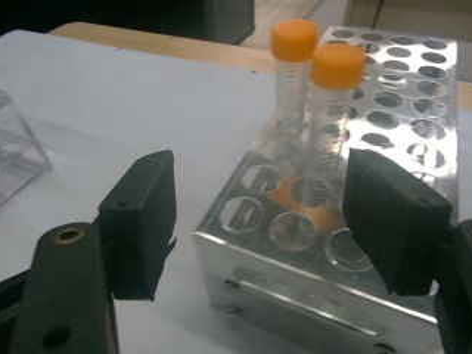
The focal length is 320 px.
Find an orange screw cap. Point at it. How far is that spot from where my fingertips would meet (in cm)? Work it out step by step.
Where the fingertips would meet: pixel (262, 195), depth ≈ 11.2 cm
Orange screw cap: pixel (295, 33), depth ≈ 14.0 cm
Ahead = object depth - fingertip depth = 14.0 - 11.2 = 2.8 cm
Right of the fingertips ≈ 1.7 cm
Down from the fingertips ≈ -6.9 cm
Total distance = sqrt(ahead^2 + right^2 + down^2) = sqrt(2.8^2 + 1.7^2 + (-6.9)^2) = 7.6 cm
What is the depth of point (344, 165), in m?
0.16
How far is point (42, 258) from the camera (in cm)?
6.3
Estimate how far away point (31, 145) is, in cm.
25.0
